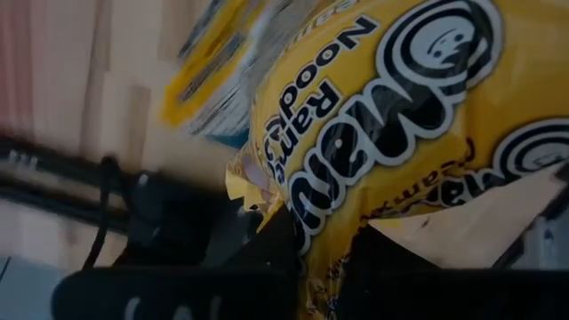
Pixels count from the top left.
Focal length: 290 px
Q: Which one is closer to the lens, the yellow Maruchan packet near x=400, y=124 or the spot at pixel x=82, y=61, in this image?
[A] the spot at pixel x=82, y=61
[B] the yellow Maruchan packet near x=400, y=124
A: B
Q: From the camera, how far is the spot at pixel x=338, y=181?
[A] 71 mm
[B] 34 mm
[C] 148 mm
A: A
Q: Which of the spot at pixel x=100, y=64 and the spot at pixel x=479, y=214 is at the greater distance from the camera?
[A] the spot at pixel x=100, y=64
[B] the spot at pixel x=479, y=214
A: B
Q: Could you estimate how far the spot at pixel x=59, y=28 is from the camera?
[A] 247 mm
[B] 134 mm
[C] 455 mm
A: A
Q: Camera-to-spot at pixel x=116, y=256 range?
[A] 692 mm
[B] 338 mm
A: B
Q: Please tell me the depth of the spot at pixel x=13, y=165 as seen from the camera.
[A] 293 mm
[B] 455 mm
[C] 705 mm
[D] 189 mm
A: A
